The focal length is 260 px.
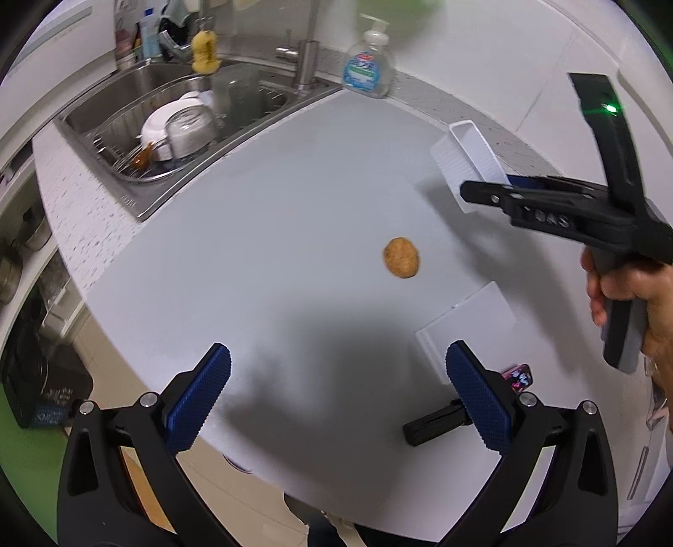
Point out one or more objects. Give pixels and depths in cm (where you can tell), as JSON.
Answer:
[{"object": "bowl", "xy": [168, 122], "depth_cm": 25.8}, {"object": "wire rack", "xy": [126, 156]}, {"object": "pale counter", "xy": [253, 236], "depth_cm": 20.6}]

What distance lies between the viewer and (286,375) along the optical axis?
0.527 ft

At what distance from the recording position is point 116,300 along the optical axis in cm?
15.6

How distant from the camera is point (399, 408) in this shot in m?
0.16

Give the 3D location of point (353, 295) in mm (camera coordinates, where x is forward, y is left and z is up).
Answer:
(197, -13, -17)

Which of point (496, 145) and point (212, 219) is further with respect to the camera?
point (496, 145)

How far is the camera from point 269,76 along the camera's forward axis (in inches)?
14.99

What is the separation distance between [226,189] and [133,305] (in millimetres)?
137

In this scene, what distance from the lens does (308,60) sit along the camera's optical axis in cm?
31.5

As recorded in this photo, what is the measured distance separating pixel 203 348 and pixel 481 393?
0.17 metres

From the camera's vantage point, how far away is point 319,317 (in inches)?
7.24

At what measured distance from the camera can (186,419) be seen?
0.06 m

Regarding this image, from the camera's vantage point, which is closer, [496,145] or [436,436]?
[436,436]

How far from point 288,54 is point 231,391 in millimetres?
470

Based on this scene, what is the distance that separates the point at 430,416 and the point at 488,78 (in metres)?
0.47

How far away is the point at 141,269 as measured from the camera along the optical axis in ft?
0.57

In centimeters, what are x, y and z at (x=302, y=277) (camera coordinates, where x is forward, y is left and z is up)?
(19.6, 2.5, -0.4)

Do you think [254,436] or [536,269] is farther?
[536,269]
